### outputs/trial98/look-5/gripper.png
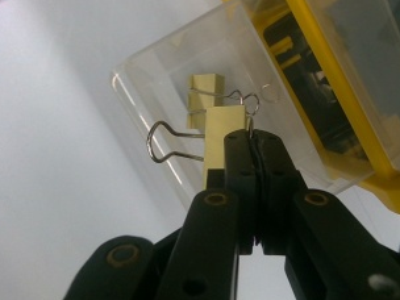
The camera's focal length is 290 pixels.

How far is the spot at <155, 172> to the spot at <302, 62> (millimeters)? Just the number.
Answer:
158
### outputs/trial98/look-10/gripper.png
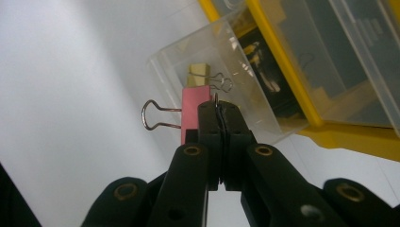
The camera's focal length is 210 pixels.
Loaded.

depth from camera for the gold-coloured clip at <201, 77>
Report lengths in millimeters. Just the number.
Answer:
235
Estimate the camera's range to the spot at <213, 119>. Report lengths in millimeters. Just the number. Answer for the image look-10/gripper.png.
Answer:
94
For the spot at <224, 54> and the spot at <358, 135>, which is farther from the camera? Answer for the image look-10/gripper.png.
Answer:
spot at <224, 54>
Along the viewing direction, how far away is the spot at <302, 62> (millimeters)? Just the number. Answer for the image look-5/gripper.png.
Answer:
226
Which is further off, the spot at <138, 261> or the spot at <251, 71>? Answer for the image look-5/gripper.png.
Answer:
spot at <251, 71>
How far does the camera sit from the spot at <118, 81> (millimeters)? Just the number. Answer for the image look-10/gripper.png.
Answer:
270
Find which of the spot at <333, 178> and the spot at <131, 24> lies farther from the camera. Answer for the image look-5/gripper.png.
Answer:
spot at <131, 24>
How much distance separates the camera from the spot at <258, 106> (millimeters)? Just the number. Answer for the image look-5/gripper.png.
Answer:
244
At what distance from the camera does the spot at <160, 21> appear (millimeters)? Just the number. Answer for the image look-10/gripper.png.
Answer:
272
